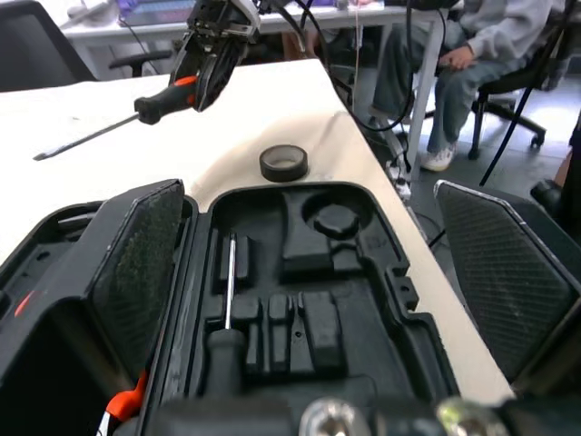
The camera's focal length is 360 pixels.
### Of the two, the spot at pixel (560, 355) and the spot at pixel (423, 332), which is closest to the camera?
The spot at pixel (560, 355)

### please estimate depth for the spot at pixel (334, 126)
48.2 cm

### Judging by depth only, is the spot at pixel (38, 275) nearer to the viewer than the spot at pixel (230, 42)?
Yes

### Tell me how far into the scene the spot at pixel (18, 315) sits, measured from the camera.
5.3 cm

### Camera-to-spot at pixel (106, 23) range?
114.2 cm

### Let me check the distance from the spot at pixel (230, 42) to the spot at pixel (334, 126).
19.8 cm

